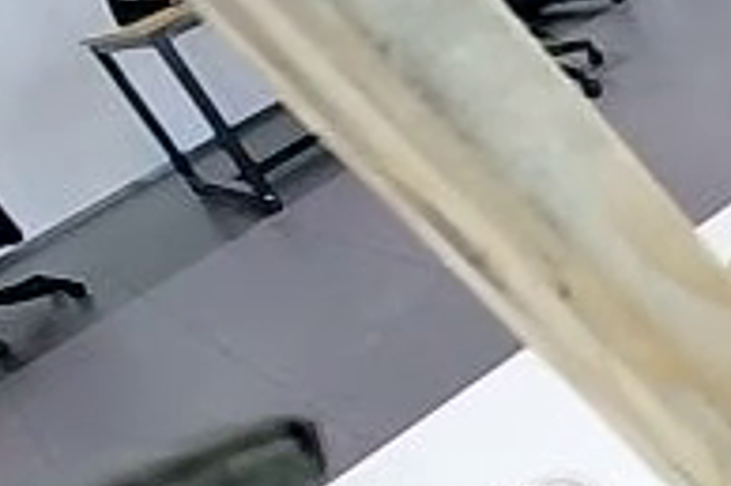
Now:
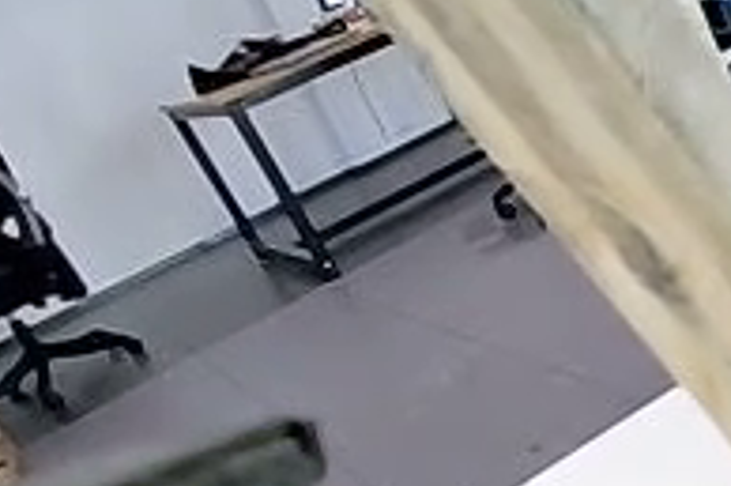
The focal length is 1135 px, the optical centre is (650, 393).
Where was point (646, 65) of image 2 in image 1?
moved
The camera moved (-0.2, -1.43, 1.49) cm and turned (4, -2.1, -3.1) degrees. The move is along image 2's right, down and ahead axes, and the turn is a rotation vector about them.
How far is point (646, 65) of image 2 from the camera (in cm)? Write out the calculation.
Same point in image 1: it moved, so can't triangulate
Depth by eye ≈ 14.9 cm
